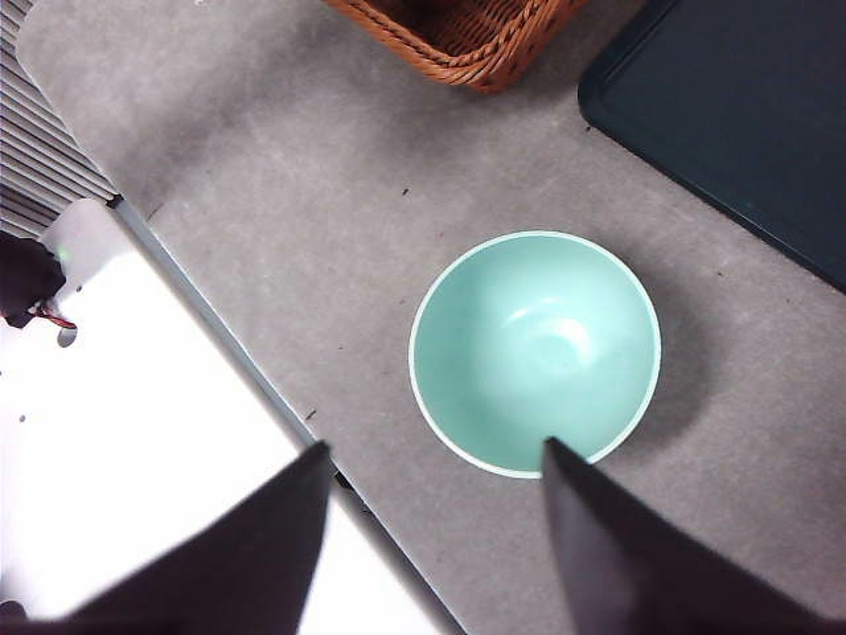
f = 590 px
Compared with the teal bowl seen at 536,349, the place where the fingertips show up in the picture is lower.
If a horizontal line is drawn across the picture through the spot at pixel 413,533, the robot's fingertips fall above it.
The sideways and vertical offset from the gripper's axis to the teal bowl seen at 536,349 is 5.6 cm right and 6.4 cm down.
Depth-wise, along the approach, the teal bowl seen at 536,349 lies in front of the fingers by 19.5 cm.
